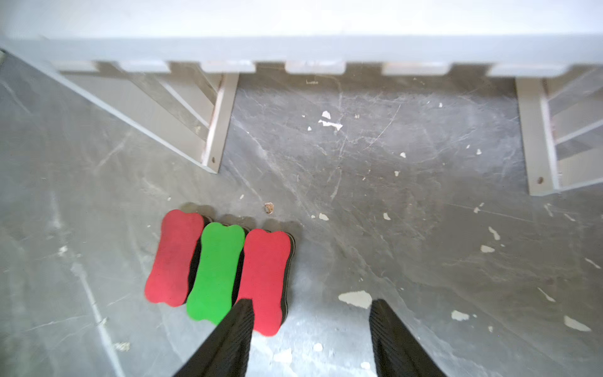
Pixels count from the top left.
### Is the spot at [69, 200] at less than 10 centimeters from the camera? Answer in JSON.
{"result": false}

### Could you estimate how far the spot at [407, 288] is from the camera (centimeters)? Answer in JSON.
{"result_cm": 16.7}

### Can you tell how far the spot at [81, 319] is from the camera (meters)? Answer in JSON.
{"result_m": 0.187}

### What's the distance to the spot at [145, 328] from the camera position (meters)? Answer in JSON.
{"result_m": 0.180}

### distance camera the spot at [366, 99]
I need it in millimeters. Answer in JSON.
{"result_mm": 206}

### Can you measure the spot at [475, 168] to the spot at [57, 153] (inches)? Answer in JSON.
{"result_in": 16.3}

